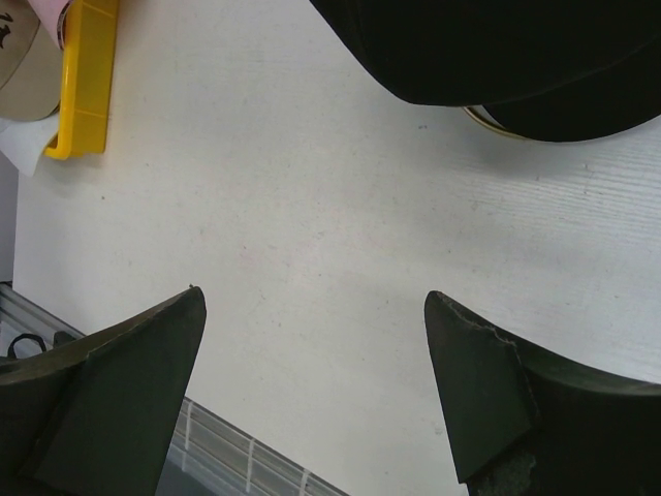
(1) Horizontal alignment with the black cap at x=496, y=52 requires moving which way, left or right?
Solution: Pretty sure it's right.
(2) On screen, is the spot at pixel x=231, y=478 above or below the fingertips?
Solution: In the frame, the spot at pixel x=231, y=478 is below the fingertips.
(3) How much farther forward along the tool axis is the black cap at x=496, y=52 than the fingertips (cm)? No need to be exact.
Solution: Estimated 6 cm.
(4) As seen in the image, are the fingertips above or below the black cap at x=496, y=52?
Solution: The fingertips appear below the black cap at x=496, y=52 in the image.
